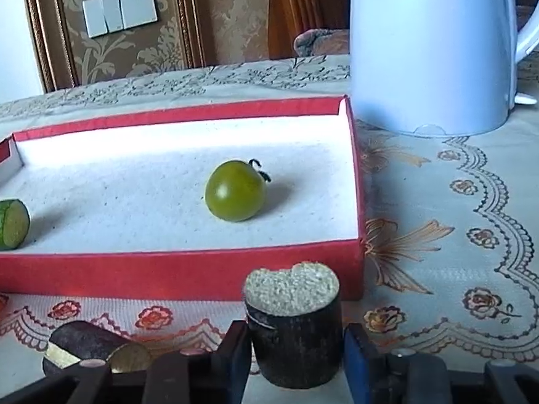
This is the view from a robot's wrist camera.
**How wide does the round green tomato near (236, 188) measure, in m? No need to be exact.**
0.03 meters.

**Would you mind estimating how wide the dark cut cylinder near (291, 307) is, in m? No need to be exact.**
0.03 meters.

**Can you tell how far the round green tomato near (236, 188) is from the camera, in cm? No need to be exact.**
25 centimeters.

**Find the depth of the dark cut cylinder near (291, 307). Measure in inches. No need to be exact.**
5 inches.

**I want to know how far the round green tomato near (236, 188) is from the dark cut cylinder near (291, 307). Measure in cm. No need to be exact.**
13 centimeters.

